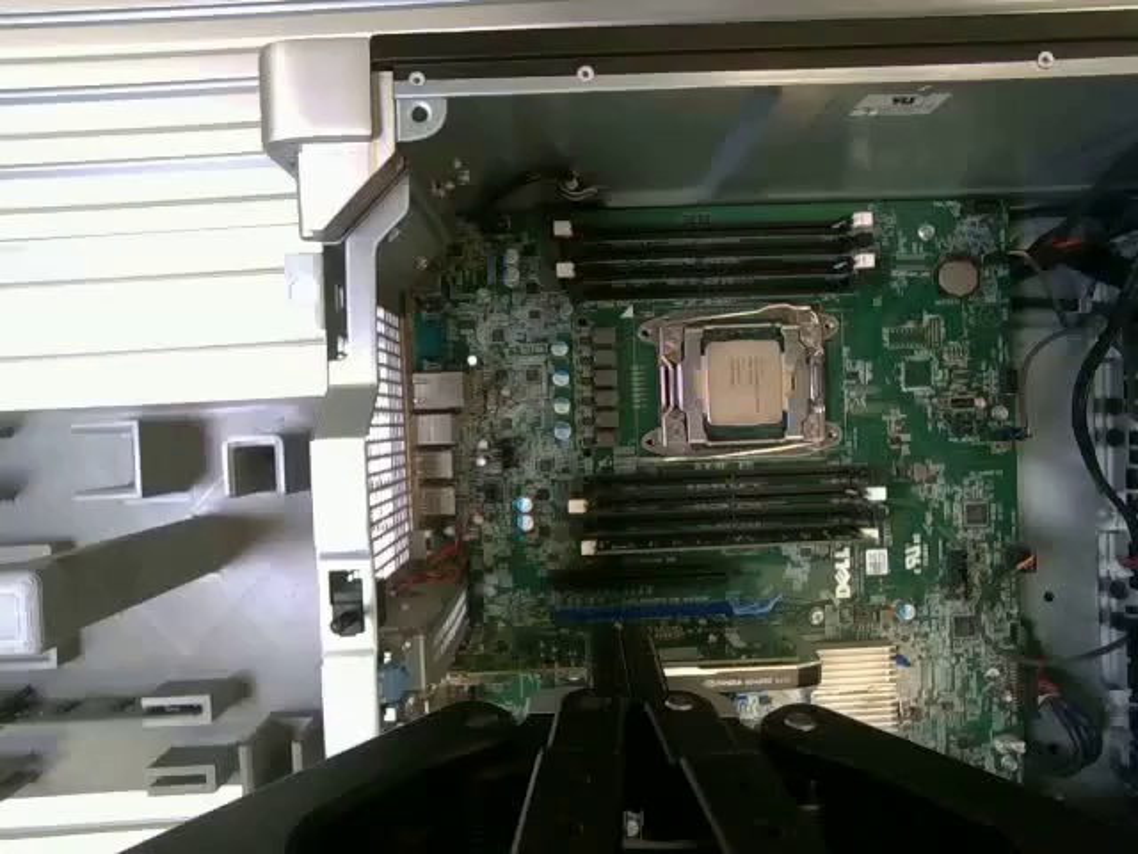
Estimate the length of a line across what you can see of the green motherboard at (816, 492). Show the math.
Physical size ≈ 28.5 cm
Opposite edges: (456, 500), (1014, 488)
Apparent size = sqrt((1014 - 456)^2 + (500 - 488)^2) = 558 px
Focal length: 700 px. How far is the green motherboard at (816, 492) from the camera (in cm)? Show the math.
Distance from the camera = focal length * physical size / apparent size = 700 * 28.5 / 558 = 35.8 cm
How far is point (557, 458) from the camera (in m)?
0.36
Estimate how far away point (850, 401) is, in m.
0.36
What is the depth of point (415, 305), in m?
0.34
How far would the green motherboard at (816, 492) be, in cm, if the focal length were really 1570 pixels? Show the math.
Distance from the camera = focal length * physical size / apparent size = 1570 * 28.5 / 558 = 80.2 cm
